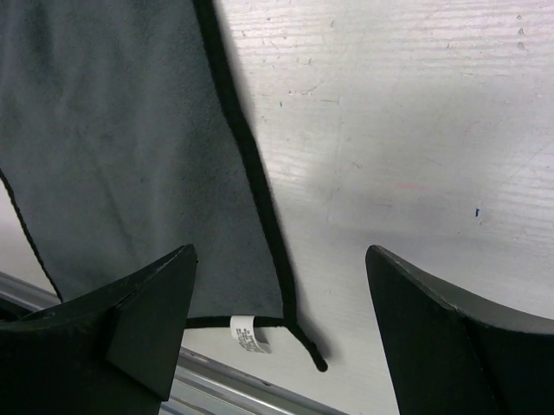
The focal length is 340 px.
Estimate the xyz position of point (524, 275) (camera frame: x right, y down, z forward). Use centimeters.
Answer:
(11.5, 3.0, 16.1)

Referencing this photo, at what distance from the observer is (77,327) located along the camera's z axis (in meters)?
0.064

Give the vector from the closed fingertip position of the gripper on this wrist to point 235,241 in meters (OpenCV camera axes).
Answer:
(-0.031, 0.001, 0.080)

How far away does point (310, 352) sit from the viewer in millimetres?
229

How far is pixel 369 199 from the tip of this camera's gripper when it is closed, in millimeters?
62

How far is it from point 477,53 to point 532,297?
117mm

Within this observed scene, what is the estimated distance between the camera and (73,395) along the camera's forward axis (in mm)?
65

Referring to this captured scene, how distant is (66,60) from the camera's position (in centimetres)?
24.1

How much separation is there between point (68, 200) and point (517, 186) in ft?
1.069

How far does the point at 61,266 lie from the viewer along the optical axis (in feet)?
1.089

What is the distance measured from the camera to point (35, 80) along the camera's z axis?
26.2 centimetres

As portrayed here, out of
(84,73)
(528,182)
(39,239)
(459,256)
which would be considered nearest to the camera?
(528,182)

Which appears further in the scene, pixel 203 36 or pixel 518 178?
pixel 203 36

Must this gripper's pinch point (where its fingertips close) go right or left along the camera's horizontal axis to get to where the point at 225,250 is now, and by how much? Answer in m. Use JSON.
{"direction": "left", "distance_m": 0.039}

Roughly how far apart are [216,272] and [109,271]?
12.1cm

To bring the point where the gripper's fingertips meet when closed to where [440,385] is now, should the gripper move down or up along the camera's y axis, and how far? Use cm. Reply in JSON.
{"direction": "down", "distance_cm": 2.3}

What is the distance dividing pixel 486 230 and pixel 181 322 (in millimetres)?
143

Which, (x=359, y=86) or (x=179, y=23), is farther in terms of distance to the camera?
(x=179, y=23)

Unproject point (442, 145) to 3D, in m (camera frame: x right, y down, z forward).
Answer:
(0.074, -0.031, 0.157)

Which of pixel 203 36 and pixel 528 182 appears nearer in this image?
pixel 528 182

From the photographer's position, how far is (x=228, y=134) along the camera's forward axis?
0.202m

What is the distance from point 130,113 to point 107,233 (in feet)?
0.363

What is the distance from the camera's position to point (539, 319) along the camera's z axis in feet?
0.230

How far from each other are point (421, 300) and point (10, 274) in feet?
1.528

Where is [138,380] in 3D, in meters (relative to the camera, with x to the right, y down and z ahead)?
(-0.039, 0.045, 0.090)

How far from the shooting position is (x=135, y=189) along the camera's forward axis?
0.255 metres

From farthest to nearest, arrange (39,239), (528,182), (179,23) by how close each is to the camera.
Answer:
(39,239) > (179,23) > (528,182)
